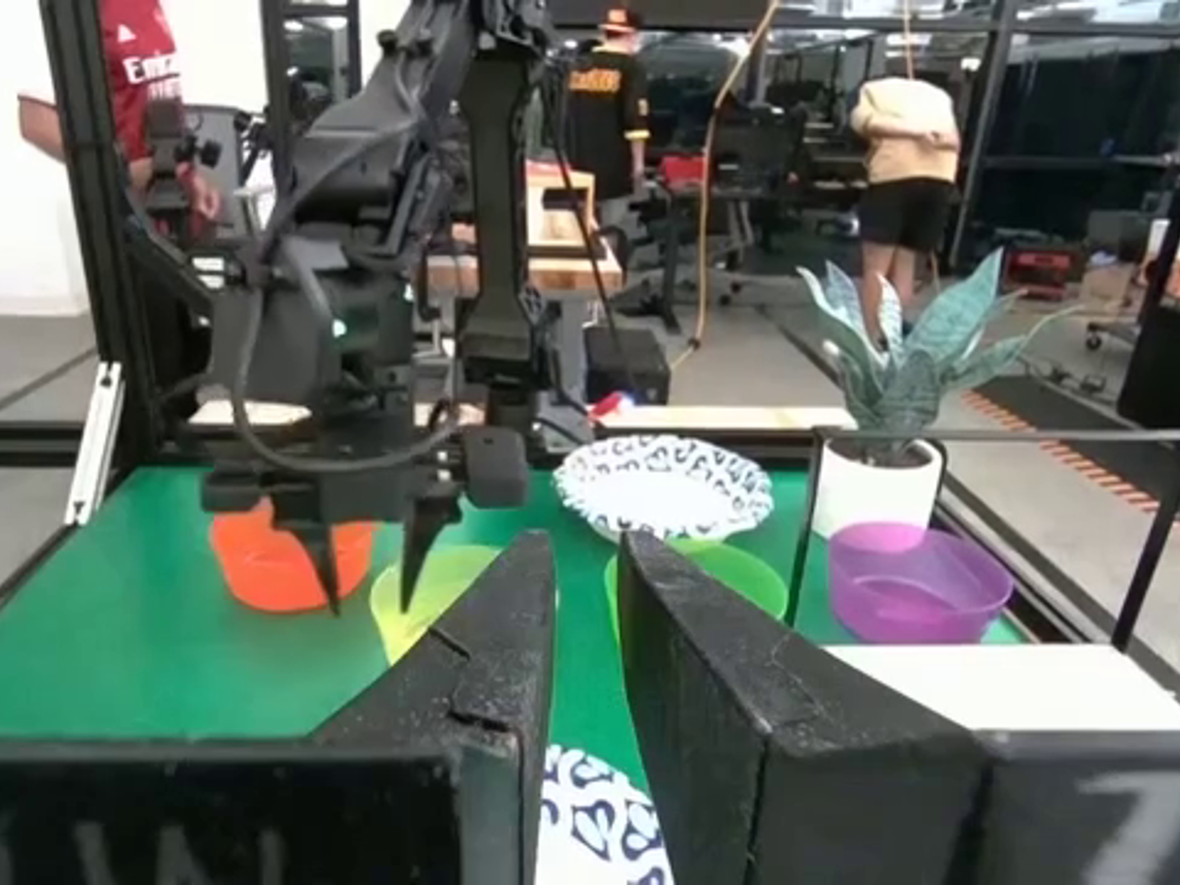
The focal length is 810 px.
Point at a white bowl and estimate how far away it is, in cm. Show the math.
Location: (667, 487)
Edges: (556, 487), (770, 487)
Span in pixels = 770 - 556 = 214 px
True span ≈ 16.5 cm
Depth = focal length · true span / span in pixels = 810 · 16.5 / 214 = 62.5 cm
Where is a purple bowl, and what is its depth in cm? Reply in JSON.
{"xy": [918, 586], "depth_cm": 56.7}
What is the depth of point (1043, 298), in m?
3.370
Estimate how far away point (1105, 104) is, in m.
3.305
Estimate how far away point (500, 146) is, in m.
0.620
